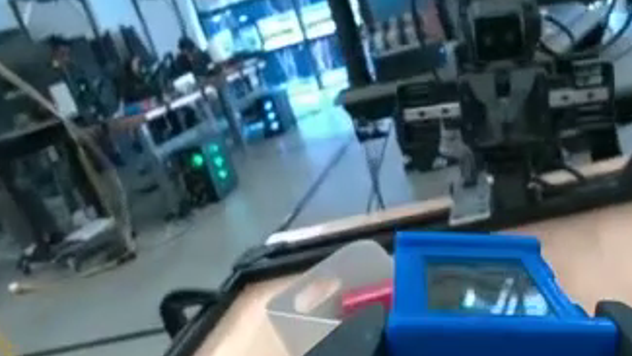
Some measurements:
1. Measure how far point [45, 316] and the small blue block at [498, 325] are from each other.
13.7 feet
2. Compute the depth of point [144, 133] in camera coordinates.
16.9 feet
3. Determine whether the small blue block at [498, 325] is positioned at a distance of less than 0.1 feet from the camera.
nope
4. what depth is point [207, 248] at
13.8 feet
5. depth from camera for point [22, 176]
15.8 feet
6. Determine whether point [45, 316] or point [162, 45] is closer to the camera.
point [45, 316]
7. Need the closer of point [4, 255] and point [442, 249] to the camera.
point [442, 249]
